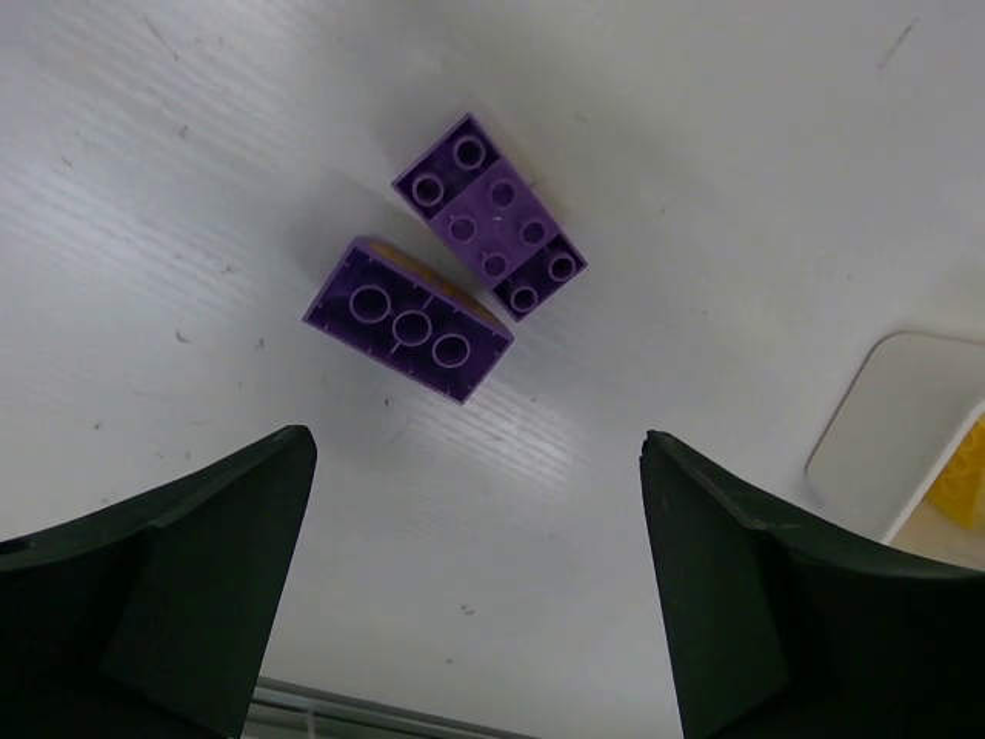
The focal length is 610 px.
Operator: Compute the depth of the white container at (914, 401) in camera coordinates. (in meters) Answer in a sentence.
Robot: The white container at (914, 401) is at a depth of 0.241 m.
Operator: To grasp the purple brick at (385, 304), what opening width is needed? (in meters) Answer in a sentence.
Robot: The width of the purple brick at (385, 304) is 0.035 m.
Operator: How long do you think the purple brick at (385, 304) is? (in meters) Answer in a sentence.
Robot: The longest visible dimension of the purple brick at (385, 304) is 0.061 m.
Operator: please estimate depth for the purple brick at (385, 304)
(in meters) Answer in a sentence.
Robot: Seen from the camera, the purple brick at (385, 304) lies at a depth of 0.197 m.
